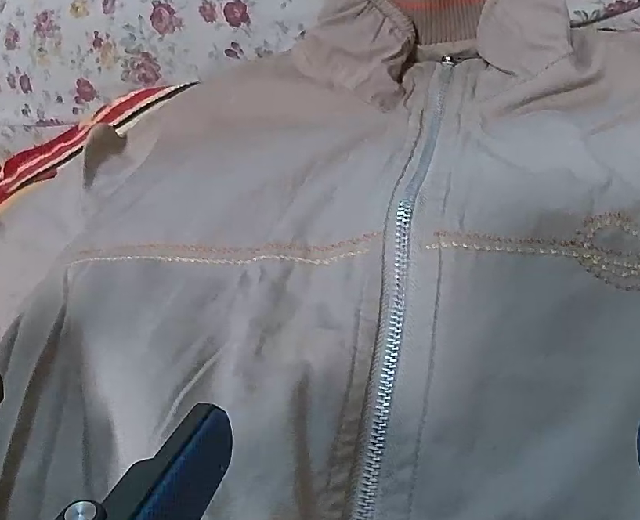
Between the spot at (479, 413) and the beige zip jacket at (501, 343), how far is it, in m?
Roughly 0.026 m

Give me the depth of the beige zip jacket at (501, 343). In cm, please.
Roughly 15.3 cm

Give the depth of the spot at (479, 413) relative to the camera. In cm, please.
Roughly 14.1 cm

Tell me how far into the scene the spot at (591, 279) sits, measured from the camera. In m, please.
Roughly 0.154 m

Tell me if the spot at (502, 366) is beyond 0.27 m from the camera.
No

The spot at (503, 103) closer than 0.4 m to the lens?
Yes

